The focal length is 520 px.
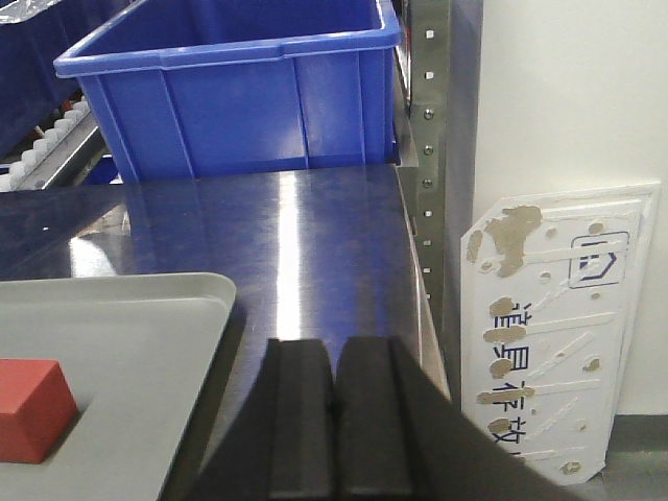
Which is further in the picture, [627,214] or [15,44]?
[627,214]

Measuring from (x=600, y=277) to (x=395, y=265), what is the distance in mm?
616

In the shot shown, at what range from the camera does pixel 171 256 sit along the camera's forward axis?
439 mm

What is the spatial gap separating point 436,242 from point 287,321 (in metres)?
0.471

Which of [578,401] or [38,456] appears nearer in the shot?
[38,456]

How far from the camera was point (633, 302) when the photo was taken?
890 millimetres

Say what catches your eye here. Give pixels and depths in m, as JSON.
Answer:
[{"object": "tray", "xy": [105, 365], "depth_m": 0.323}, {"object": "red block", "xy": [31, 408], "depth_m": 0.256}, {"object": "white sign board", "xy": [553, 314], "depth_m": 0.888}]

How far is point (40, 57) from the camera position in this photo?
781 millimetres

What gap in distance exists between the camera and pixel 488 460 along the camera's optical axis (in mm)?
72

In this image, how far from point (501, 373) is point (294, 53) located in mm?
690

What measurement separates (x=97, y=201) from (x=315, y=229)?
258 mm

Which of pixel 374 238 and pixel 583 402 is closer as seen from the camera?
pixel 374 238

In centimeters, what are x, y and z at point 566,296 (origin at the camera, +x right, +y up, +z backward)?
(38.9, -10.7, -87.5)

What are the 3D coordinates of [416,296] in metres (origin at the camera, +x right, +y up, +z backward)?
(0.057, -0.044, -0.356)

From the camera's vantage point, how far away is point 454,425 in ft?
0.268

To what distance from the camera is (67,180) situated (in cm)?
67.8

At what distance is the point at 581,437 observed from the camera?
1005mm

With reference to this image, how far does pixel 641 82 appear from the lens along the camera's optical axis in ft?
2.390
